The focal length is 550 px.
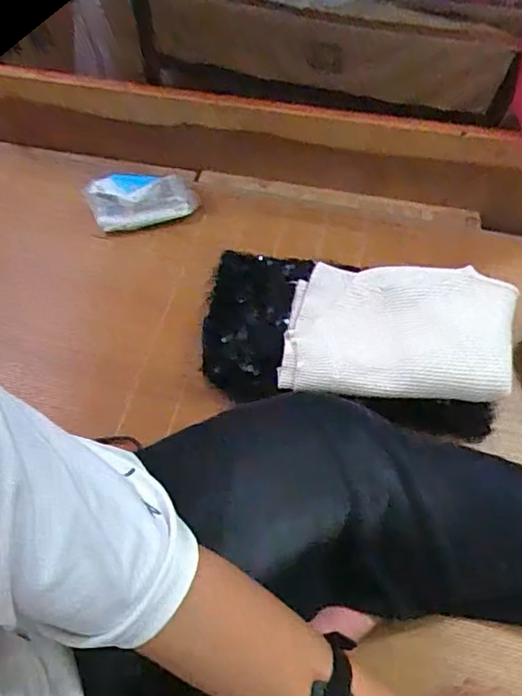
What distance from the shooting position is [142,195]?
86.7cm

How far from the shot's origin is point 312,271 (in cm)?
76.4

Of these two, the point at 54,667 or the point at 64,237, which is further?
the point at 64,237

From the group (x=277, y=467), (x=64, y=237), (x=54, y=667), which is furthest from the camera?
(x=64, y=237)

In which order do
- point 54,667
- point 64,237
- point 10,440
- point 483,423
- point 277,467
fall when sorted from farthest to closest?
point 64,237
point 483,423
point 277,467
point 54,667
point 10,440

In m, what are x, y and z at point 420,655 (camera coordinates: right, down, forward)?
(0.162, 0.313, 0.559)

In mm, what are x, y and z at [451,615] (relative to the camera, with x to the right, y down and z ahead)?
(200, 280, 575)

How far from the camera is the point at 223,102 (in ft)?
2.765

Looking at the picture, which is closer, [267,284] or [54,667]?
[54,667]

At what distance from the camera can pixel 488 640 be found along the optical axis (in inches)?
22.19

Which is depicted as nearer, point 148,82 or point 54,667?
point 54,667

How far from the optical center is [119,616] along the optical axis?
0.344 metres

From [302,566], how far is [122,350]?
0.422 metres

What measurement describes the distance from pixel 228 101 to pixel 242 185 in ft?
0.426

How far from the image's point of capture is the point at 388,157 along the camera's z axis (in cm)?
82.8

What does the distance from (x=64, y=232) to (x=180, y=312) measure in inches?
10.06

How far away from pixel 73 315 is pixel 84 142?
0.340 meters

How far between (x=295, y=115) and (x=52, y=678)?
0.742 metres

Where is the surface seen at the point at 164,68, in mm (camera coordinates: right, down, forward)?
(-141, -406, 798)

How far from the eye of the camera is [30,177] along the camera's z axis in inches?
36.57

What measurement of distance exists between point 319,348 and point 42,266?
1.546 feet

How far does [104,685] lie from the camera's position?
1.768 ft

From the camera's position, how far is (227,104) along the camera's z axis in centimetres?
85.0
